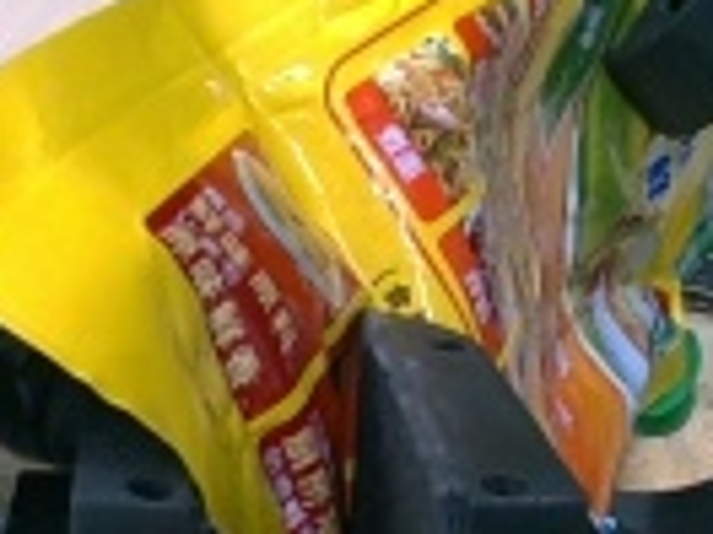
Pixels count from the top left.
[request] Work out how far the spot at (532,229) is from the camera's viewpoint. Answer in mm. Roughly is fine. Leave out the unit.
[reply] 155
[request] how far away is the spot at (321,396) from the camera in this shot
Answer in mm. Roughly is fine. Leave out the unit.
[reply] 102
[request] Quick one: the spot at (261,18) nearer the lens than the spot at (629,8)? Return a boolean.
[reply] True
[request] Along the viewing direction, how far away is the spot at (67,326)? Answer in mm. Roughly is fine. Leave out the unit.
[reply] 85
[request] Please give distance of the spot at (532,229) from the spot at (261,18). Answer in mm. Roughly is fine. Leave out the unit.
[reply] 58
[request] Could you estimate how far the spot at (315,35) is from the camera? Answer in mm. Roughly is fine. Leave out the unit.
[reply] 112
